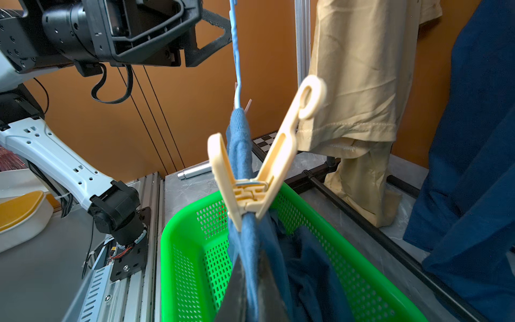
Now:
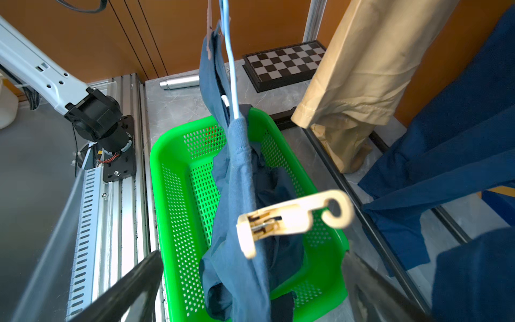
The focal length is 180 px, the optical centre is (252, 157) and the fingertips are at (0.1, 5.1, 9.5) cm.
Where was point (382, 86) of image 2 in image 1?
[369, 100]
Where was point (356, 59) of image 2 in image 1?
[335, 81]
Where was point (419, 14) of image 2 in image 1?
[373, 36]
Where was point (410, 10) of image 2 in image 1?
[364, 35]
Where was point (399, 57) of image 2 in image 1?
[372, 71]
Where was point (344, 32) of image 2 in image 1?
[315, 61]
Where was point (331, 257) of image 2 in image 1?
out of view
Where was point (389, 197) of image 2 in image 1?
[446, 241]
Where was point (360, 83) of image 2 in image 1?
[349, 103]
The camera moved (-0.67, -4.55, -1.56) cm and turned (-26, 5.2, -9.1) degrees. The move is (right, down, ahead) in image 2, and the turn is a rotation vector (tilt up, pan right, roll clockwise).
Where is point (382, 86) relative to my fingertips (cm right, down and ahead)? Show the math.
Match in image 1: (369, 100)
Lens distortion: small
Corrected for the turn = (369, 100) rotated by (26, -5.2, 9.1) degrees = (390, 20)
Parallax in y = 20 − 86 = -66 px
Pixels from centre = 20 − 157 = -137 px
Depth = (focal length × move down − pixels from centre × move ahead) / parallax = (180 × (-4.55) − (-137) × (-1.56)) / (-66) = (-819 − 213.72) / (-66) = -1032.72 / (-66) = 15.6 cm
Right of the camera ≈ 11.3 cm
Down from the camera ≈ -5.7 cm
Offset = (right, down, depth) − fingertips = (11.3, -5.7, 15.6) − (0.1, 5.1, 9.5) = (11.2, -10.8, 6.1) cm
Between the fingers? no
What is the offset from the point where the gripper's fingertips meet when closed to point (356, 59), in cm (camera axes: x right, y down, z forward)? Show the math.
Match in image 1: (335, 81)
Lens distortion: small
Corrected for the turn = (335, 81) rotated by (26, -5.2, 9.1) degrees = (363, -20)
Parallax in y = -20 − 59 = -79 px
Pixels from centre = -20 − 157 = -177 px
Depth = (focal length × move down − pixels from centre × move ahead) / parallax = (180 × (-4.55) − (-177) × (-1.56)) / (-79) = (-819 − 276.12) / (-79) = -1095.12 / (-79) = 13.9 cm
Right of the camera ≈ 8.0 cm
Down from the camera ≈ -7.0 cm
Offset = (right, down, depth) − fingertips = (8.0, -7.0, 13.9) − (0.1, 5.1, 9.5) = (7.9, -12.1, 4.4) cm
Between the fingers? no
